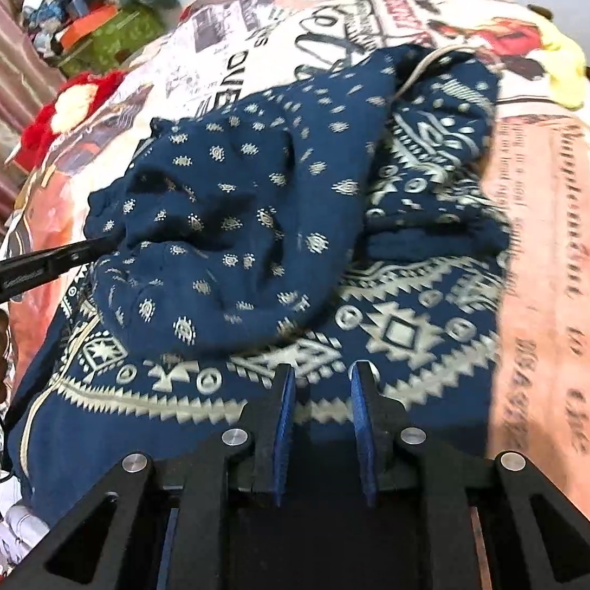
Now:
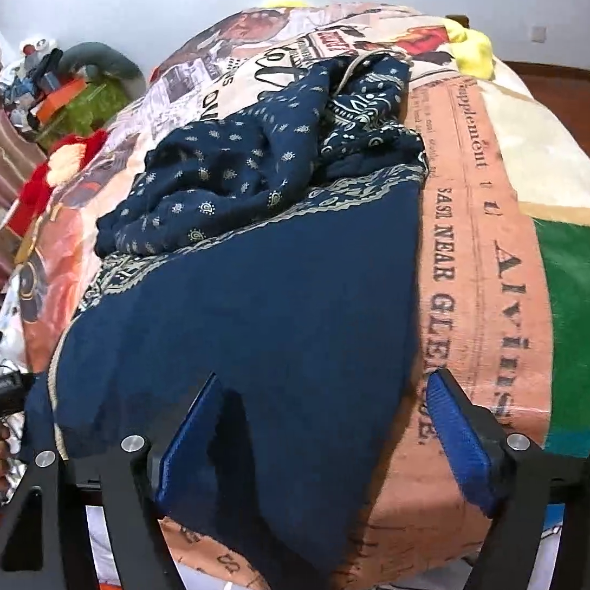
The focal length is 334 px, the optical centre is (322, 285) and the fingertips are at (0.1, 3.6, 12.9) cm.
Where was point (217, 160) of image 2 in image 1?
[216, 202]
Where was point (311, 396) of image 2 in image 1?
out of view
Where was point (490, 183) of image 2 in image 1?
[580, 334]
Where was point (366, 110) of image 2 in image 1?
[440, 151]
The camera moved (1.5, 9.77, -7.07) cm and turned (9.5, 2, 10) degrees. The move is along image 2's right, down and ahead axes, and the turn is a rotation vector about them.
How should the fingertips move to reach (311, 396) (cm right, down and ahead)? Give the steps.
Same point in image 1: out of view, so can't triangulate
Estimated depth ≈ 11.3 cm
Right of the camera = (x - centre x) · depth / focal length = (311 - 322) · 11.3 / 334 = -0.4 cm
Down from the camera = (y - centre y) · depth / focal length = (396 - 285) · 11.3 / 334 = 3.8 cm
From the fingertips = (right, down, depth) - fingertips = (-0.4, 3.8, 11.3) - (0.1, 3.6, 12.9) = (-0.5, 0.2, -1.6) cm
Would the fingertips close on that exact spot? yes
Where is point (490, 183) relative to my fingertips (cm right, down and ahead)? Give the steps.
Same point in image 1: (580, 334)
Lens distortion: too large to triangulate
Estimated depth ≈ 21.0 cm
Right of the camera ≈ 12.1 cm
Down from the camera ≈ -7.4 cm
From the fingertips = (right, down, depth) - fingertips = (12.1, -7.4, 21.0) - (0.1, 3.6, 12.9) = (12.0, -11.0, 8.1) cm
Would the fingertips close on that exact spot? no
